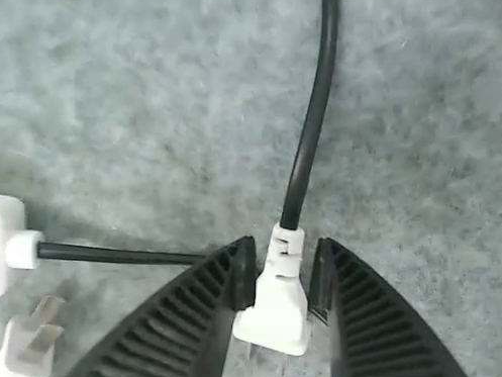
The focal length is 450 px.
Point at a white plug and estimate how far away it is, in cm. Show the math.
Location: (275, 314)
Endpoints: (266, 347), (302, 229)
Size in the image = √((302 − 266)² + (347 − 229)²) = 123 px
Real size ≈ 3.8 cm
Depth = focal length × real size / size in the image = 450 × 3.8 / 123 = 13.9 cm
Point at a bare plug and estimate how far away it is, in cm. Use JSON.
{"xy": [20, 352], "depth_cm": 13.8}
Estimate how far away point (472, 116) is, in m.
0.137
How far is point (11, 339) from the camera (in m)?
0.141
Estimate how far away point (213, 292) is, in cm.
10.7
